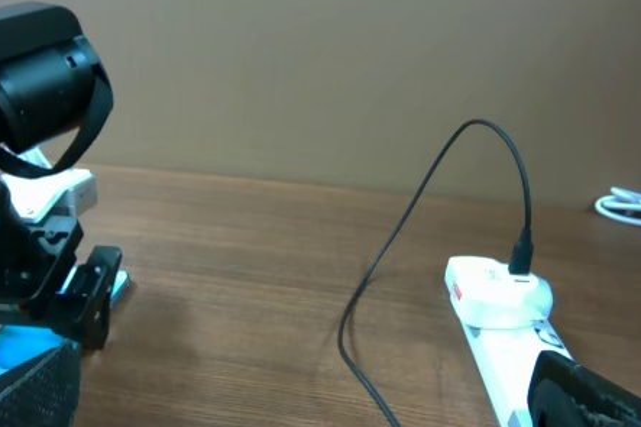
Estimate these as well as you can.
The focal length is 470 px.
tool tip to the phone at (x=6, y=355): 32.5 cm.
the socket at (x=505, y=320) distance from fingertips: 29.4 cm.
